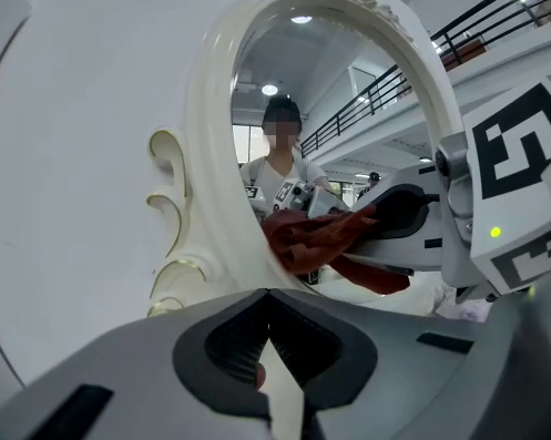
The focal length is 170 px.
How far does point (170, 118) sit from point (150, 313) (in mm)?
213

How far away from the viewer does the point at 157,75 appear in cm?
12.4

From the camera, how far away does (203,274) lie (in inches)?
6.17

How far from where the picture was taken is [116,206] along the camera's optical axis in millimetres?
135

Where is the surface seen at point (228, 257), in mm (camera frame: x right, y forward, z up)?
(-45, 158, -37)

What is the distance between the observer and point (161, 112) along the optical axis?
130 mm

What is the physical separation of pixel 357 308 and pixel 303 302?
2.9 cm

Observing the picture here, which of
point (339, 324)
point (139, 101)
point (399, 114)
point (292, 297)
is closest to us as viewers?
point (339, 324)

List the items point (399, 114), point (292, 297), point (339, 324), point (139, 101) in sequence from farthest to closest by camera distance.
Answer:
point (399, 114) → point (139, 101) → point (292, 297) → point (339, 324)

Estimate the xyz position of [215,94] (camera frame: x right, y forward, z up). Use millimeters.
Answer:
(-59, 135, 125)

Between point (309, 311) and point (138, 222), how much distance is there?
0.176 m

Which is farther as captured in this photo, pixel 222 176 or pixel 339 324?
pixel 222 176

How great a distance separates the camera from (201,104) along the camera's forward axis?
5.26 inches

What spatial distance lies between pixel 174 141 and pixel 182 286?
0.484 ft

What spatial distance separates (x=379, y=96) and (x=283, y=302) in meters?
4.465

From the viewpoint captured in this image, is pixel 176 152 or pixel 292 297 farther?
pixel 176 152

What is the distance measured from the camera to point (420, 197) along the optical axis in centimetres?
10.6

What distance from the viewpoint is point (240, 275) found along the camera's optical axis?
163 millimetres

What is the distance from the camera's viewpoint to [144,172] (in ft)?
0.448

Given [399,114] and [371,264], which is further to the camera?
[399,114]

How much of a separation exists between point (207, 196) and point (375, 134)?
12.412 ft

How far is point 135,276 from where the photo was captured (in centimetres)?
14.6

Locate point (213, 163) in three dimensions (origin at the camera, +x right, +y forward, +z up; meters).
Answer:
(-0.058, 0.144, 0.053)
